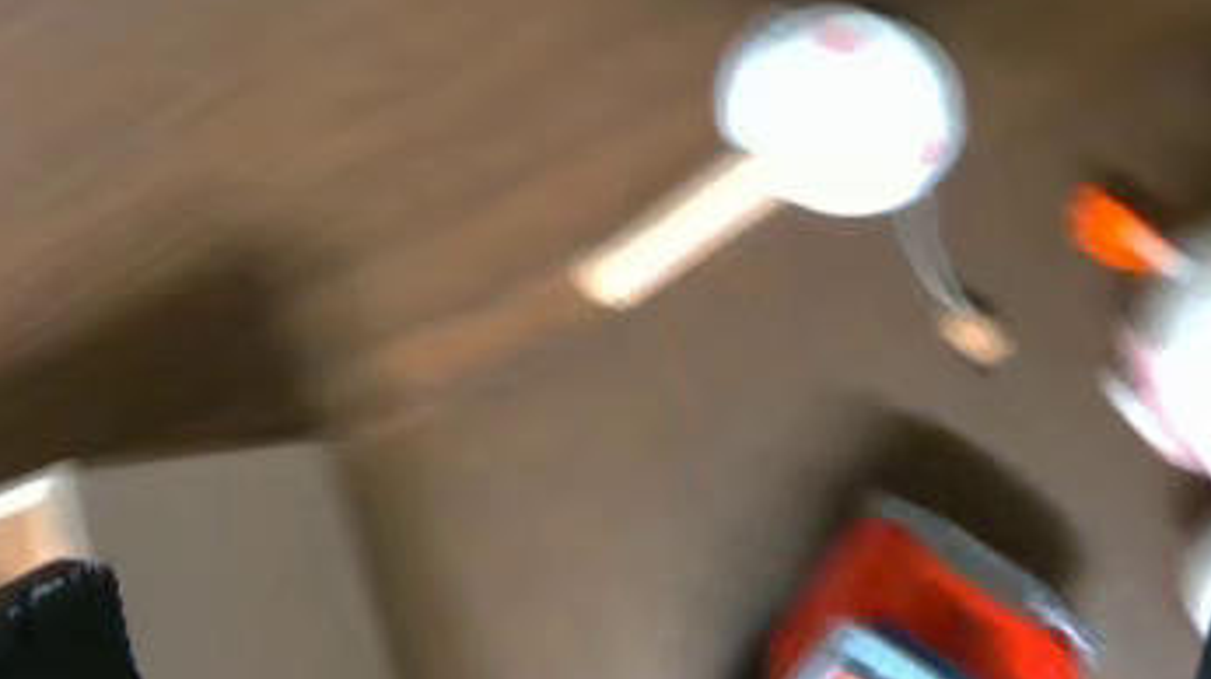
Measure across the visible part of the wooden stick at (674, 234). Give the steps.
Real span ≈ 5.6 cm
Edge pixels: (586, 295), (761, 174)
Apparent span = sqrt((761 - 586)^2 + (295 - 174)^2) = 213 px
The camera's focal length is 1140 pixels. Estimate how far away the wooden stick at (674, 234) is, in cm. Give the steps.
Depth = focal length * real span / apparent span = 1140 * 5.6 / 213 = 30.0 cm
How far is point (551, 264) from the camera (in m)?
0.315
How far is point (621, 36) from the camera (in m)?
0.316
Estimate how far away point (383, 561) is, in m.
0.321
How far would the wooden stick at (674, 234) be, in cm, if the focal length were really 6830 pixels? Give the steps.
Depth = focal length * real span / apparent span = 6830 * 5.6 / 213 = 179.6 cm
